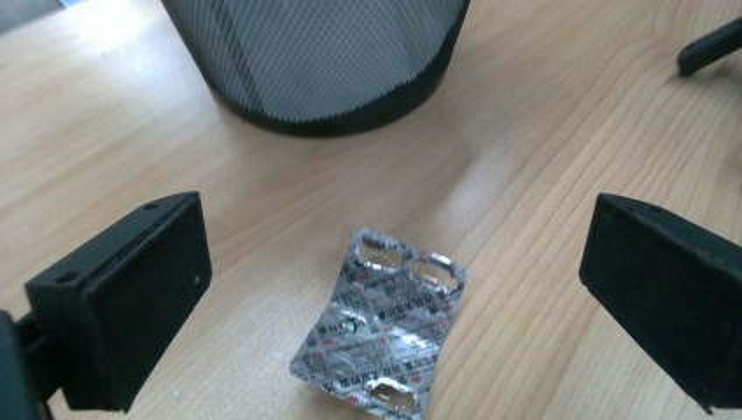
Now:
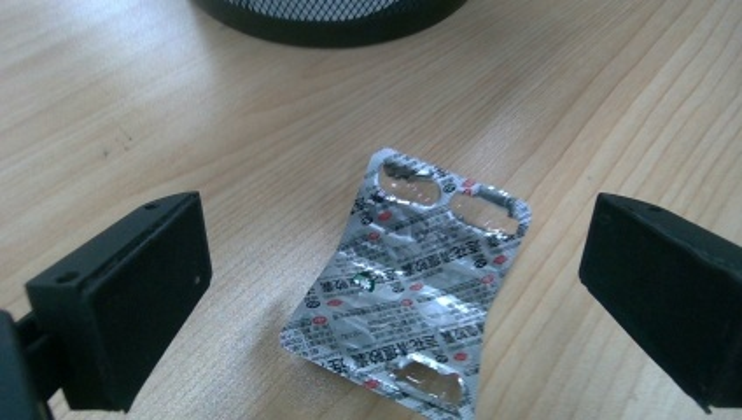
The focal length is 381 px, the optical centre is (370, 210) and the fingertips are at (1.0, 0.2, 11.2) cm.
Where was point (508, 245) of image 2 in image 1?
[451, 297]
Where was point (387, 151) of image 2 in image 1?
[365, 230]
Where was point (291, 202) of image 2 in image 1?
[296, 264]
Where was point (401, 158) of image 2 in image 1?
[374, 235]
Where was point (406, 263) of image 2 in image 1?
[381, 310]
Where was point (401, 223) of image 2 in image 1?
[376, 281]
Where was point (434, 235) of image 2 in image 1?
[400, 290]
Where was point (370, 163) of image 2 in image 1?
[352, 238]
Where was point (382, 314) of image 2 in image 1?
[361, 349]
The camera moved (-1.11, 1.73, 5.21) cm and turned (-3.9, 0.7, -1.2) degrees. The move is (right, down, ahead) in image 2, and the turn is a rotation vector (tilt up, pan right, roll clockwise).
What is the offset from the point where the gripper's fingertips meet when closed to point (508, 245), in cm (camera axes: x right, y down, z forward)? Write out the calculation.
In image 1: (451, 297)
Lens distortion: small
With the camera's turn undone = (451, 297) rotated by (3.9, -0.7, 1.2) degrees = (444, 272)
Disparity in x = 444 − 508 = -64 px
Pixels from centre = 444 − 370 = 74 px
Depth = (focal length × move right − pixels from centre × move ahead) / disparity = (381 × (-1.11) − 74 × 5.21) / (-64) = (-422.91 − 385.54) / (-64) = -808.45 / (-64) = 12.6 cm
Right of the camera = (x − centre x) × depth / focal length = (508 − 370) × 12.6 / 381 = 4.6 cm
Down from the camera = (y − centre y) × depth / focal length = (245 − 210) × 12.6 / 381 = 1.2 cm
From the fingertips = (right, down, depth) − fingertips = (4.6, 1.2, 12.6) − (1.0, 0.2, 11.2) = (3.6, 1.0, 1.4) cm
Between the fingers? maybe
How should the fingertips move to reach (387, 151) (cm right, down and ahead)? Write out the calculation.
In image 1: (365, 230)
Lens distortion: small
With the camera's turn undone = (365, 230) rotated by (3.9, -0.7, 1.2) degrees = (360, 204)
Disparity in y = 204 − 151 = 53 px
Pixels from centre = 204 − 210 = -6 px
Depth = (focal length × move down − pixels from centre × move ahead) / disparity = (381 × 1.73 − (-6) × 5.21) / 53 = (659.13 − (-31.26)) / 53 = 690.39 / 53 = 13.0 cm
Right of the camera = (x − centre x) × depth / focal length = (387 − 370) × 13.0 / 381 = 0.6 cm
Down from the camera = (y − centre y) × depth / focal length = (151 − 210) × 13.0 / 381 = -2.0 cm
From the fingertips = (right, down, depth) − fingertips = (0.6, -2.0, 13.0) − (1.0, 0.2, 11.2) = (-0.4, -2.2, 1.8) cm
Between the fingers? no
